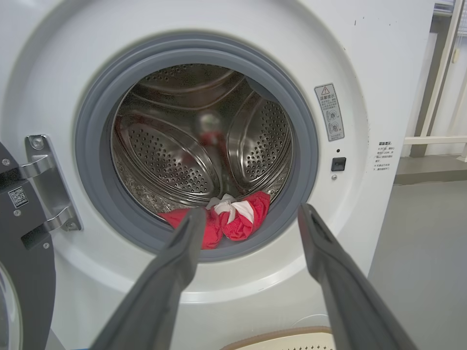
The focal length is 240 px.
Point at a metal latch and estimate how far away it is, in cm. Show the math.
Pixel: (41, 170)
Endpoints: (27, 136), (61, 228)
Size in pixels = √((61 − 27)² + (228 − 136)²) = 98 px
Actual size ≈ 11.8 cm
Distance from the camera = focal length × actual size / size in pixels = 240 × 11.8 / 98 = 28.9 cm
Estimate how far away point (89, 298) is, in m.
0.35
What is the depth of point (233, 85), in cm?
54.4
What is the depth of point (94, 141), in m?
0.28
